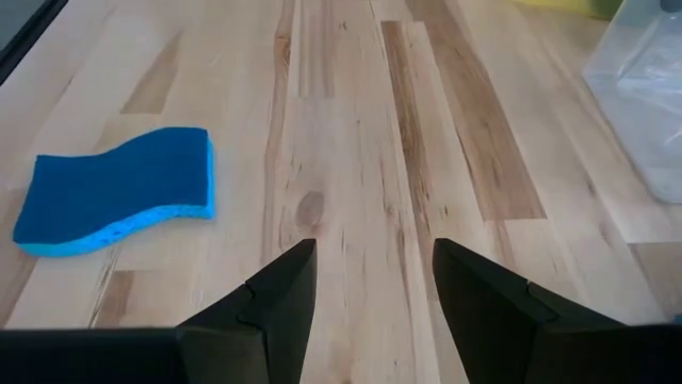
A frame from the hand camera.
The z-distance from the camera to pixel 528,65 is 12.4 in.
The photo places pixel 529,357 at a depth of 2.4 in.
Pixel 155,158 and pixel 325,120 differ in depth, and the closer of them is pixel 155,158.
